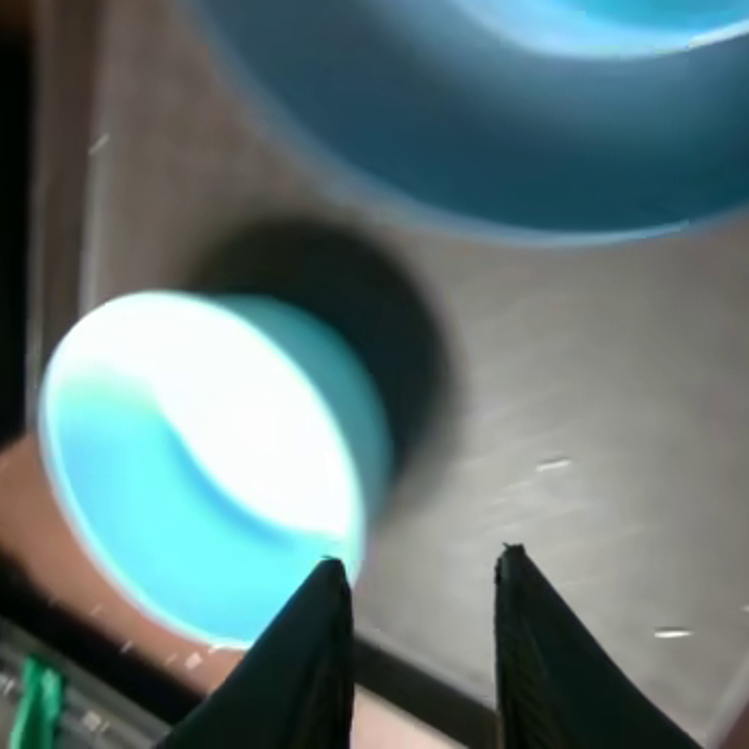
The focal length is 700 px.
Lining the jaws up with the blue plate at (x=565, y=108) requires a translation of 4.0cm to the right and 5.6cm up.
The blue plate at (x=565, y=108) lies ahead of the gripper tips, along the gripper axis, by 11.8cm.
